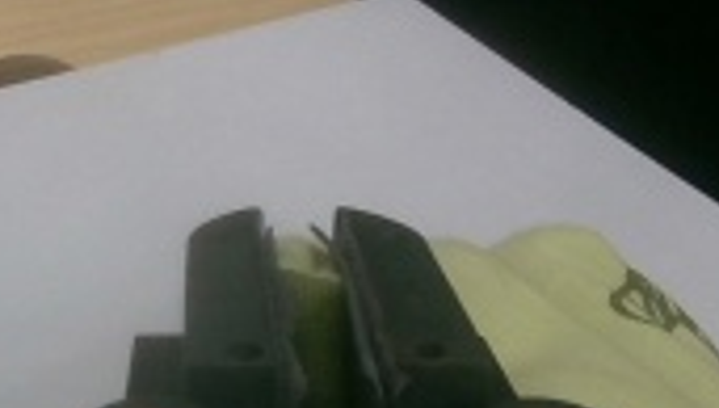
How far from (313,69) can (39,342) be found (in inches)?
8.83

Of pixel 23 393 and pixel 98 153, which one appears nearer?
pixel 23 393

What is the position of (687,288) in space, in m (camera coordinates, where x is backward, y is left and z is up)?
(-0.420, -0.138, -0.037)

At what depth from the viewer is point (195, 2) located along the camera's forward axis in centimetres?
50.4

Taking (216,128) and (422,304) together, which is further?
(216,128)

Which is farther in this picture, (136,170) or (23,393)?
(136,170)

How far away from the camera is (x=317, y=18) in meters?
0.489

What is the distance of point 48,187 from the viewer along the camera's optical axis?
31.6 cm

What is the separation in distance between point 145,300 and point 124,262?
0.060 ft

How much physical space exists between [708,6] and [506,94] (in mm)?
446

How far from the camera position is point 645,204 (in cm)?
46.1

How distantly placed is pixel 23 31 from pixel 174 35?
0.080m

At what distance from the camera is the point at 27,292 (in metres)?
0.276

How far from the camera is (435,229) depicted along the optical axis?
1.258ft

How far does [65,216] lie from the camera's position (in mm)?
307

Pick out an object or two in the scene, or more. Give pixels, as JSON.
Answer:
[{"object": "cloth", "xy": [624, 359]}]

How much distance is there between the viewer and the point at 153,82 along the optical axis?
39.1 centimetres

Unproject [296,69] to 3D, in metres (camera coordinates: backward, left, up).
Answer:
(-0.441, 0.032, 0.064)
